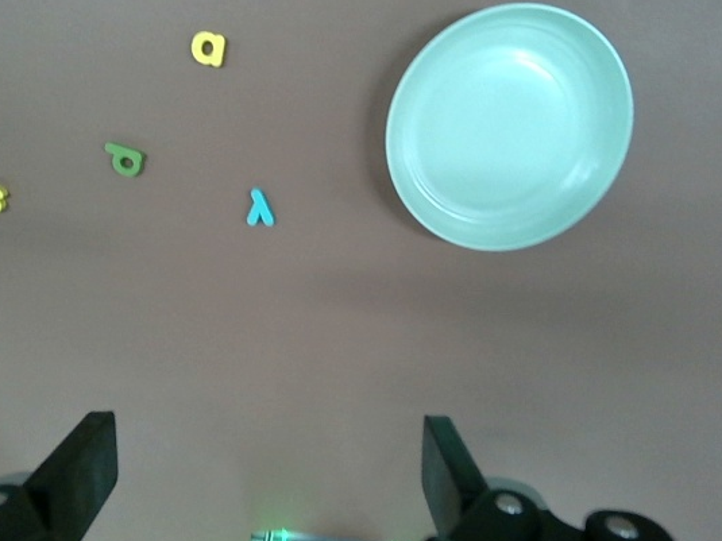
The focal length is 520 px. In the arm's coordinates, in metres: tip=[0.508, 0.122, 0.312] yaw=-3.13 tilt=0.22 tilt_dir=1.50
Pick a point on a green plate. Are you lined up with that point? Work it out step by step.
Green plate: at (508, 126)
Where the gripper would land: (298, 187)
Offset right in the picture ≈ 0.178 m
Offset up in the picture ≈ 0.054 m
Picture right, in the arm's axes = (cos(yaw), sin(yaw)) = (cos(-3.13), sin(-3.13)) = (-1.000, -0.012)
Picture up, in the arm's axes = (-sin(yaw), cos(yaw)) = (0.012, -1.000)
Move = offset right · picture right + offset up · picture up = 0.178 · (-1.000, -0.012) + 0.054 · (0.012, -1.000) = (-0.177, -0.056) m
Goal = tip + move = (0.508, 0.122) + (-0.177, -0.056) = (0.331, 0.066) m
Distance to move = √((-0.177)² + (-0.056)²) = 0.186 m
Lined up (within 0.02 m)? 0.186 ≥ 0.02, so no
